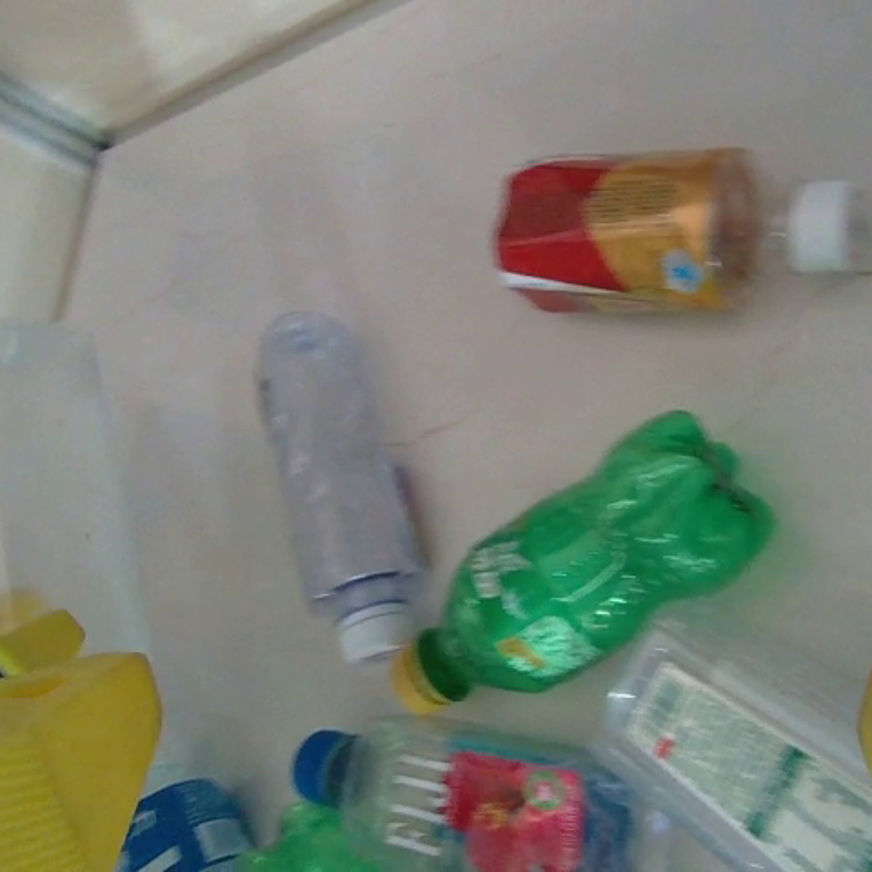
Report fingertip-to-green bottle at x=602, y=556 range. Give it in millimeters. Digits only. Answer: 143
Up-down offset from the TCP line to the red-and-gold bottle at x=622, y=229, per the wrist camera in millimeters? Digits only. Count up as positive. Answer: +23
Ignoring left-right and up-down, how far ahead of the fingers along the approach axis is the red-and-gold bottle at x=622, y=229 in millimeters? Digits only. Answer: 195
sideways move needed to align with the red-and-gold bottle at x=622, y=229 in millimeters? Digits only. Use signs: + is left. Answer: -41
